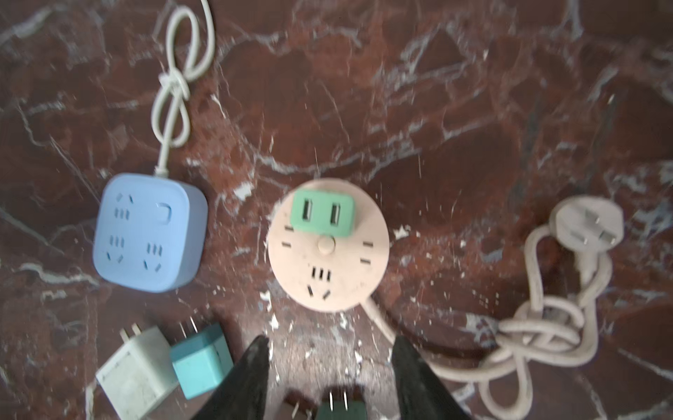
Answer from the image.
In this image, is pixel <389, 236> over 10 cm away from the camera? yep
How far do you reckon pixel <463, 99> is from pixel <204, 116> (cm)? 25.7
distance pixel <51, 148> and pixel <430, 214>
Use cm. 43.7
How far away does pixel <51, 148> sit from the point where this was shot (cm)? 28.5
Camera distance of pixel <204, 116> (cm)? 25.3
What depth does the camera see pixel <463, 99> at (cm)? 21.1
How far does the camera sit from pixel <430, 214> (cm)? 21.0
